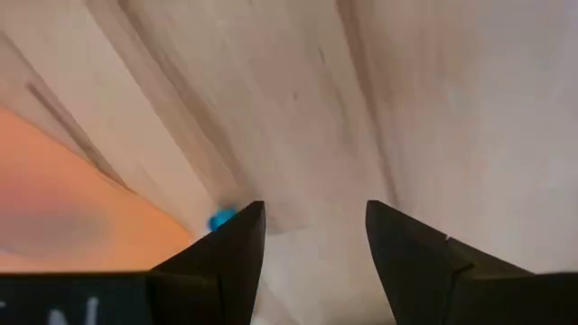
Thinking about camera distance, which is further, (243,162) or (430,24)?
(243,162)

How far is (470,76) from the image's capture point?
12.2 cm

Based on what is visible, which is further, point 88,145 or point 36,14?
point 88,145

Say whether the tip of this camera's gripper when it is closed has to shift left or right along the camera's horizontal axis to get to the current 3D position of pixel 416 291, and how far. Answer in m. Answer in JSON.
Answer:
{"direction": "right", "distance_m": 0.021}

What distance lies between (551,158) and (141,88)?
19.7cm

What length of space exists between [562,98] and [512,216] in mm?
66

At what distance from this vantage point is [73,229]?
194 millimetres

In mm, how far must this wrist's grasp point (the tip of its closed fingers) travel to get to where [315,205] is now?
56

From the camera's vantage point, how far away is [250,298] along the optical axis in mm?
83

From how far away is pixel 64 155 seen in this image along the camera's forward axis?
0.161 metres

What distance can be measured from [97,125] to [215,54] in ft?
0.252

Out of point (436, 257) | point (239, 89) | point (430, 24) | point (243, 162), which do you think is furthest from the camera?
point (243, 162)

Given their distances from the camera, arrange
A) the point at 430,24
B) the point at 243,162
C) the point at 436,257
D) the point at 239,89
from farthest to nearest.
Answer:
the point at 243,162 > the point at 239,89 > the point at 430,24 > the point at 436,257

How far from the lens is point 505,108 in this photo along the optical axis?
127mm

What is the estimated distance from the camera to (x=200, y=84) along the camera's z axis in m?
0.134

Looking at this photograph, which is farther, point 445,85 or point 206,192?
point 206,192

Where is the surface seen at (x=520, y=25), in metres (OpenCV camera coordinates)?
(0.087, -0.053, 0.110)

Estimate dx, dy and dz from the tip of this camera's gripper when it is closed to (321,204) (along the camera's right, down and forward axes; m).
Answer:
(0.007, 0.003, 0.055)

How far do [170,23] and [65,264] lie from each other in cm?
20.3

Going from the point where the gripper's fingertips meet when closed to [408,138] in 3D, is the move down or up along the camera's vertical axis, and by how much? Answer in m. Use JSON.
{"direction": "up", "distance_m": 0.032}

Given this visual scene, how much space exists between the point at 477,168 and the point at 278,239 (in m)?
0.116

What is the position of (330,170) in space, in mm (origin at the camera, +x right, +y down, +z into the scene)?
(21, 3, 152)

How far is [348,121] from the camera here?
5.39 inches

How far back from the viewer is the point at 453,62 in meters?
0.119

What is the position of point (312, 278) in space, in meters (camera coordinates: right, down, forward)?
(0.014, 0.078, 0.201)

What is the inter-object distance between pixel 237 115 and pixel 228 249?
8.4 centimetres

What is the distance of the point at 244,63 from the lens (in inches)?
4.99
